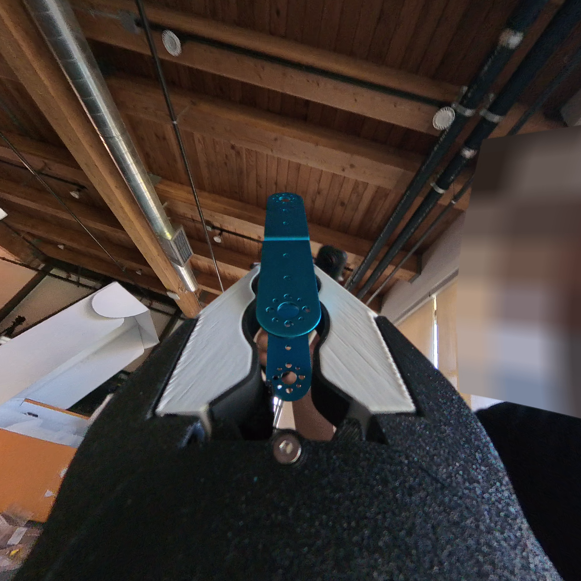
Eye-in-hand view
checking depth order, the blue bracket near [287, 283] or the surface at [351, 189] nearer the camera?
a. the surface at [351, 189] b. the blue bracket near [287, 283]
b
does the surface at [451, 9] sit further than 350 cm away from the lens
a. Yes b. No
b
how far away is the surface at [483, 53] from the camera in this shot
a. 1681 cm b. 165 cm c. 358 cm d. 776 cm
b
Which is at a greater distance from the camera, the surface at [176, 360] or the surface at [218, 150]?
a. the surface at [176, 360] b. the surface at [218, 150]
b
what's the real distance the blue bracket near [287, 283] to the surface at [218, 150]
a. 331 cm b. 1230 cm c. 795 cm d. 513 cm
a
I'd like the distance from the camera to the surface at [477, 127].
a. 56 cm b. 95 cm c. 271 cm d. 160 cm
d
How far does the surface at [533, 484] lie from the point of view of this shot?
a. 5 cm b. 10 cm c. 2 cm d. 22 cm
d
